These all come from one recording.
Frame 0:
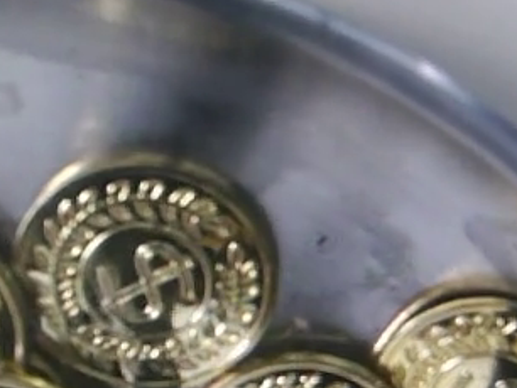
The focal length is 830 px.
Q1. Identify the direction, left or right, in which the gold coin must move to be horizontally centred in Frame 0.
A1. right

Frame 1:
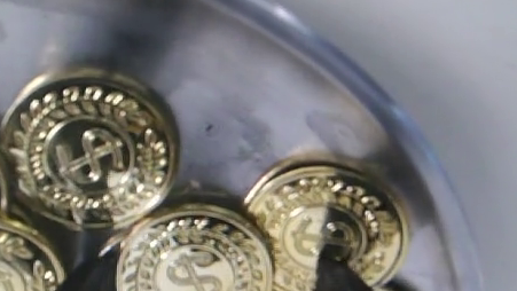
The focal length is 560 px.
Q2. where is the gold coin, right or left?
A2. left

